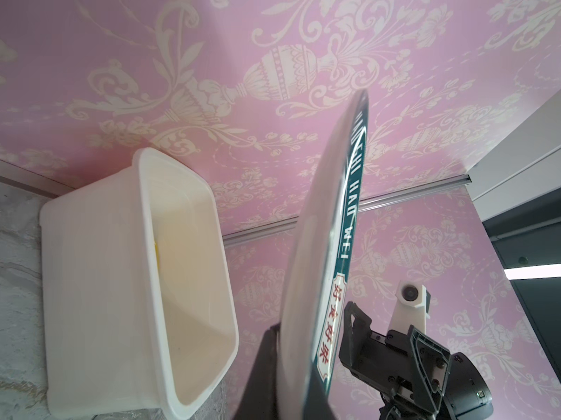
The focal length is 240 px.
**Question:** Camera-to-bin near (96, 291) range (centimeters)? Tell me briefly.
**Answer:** Around 30.6 cm.

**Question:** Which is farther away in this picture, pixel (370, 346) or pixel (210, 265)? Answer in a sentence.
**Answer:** The farther one is pixel (210, 265).

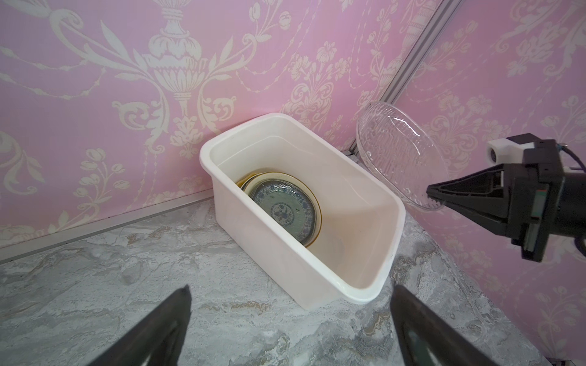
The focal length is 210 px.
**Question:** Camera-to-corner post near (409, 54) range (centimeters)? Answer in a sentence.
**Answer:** Its depth is about 57.7 cm.

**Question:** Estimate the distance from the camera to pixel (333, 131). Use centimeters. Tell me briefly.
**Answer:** Maybe 65.5 cm.

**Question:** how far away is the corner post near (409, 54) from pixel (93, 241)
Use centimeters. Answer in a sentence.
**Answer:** I get 83.7 cm.

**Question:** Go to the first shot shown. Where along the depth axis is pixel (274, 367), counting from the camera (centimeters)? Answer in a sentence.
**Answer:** It's 7.1 cm away.

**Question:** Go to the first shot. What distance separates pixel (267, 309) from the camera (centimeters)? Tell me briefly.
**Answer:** Depth: 84.2 cm.

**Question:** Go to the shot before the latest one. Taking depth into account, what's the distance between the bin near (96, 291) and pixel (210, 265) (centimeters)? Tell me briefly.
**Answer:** About 21.8 cm.

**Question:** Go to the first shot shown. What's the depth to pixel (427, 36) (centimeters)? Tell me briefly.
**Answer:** About 30.0 cm from the camera.

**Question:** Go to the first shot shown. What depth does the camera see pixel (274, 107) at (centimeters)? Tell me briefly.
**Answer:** Close to 35.6 cm.

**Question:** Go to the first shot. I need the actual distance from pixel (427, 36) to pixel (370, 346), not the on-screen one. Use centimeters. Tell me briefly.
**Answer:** 39.1 cm or so.

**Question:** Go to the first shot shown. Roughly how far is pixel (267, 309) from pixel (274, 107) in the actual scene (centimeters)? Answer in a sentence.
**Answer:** They're about 68.1 cm apart.

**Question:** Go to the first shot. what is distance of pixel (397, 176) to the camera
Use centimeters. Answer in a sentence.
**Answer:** It's 71.8 cm away.

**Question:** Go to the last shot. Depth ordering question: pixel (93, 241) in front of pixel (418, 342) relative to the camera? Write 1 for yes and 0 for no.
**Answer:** 0

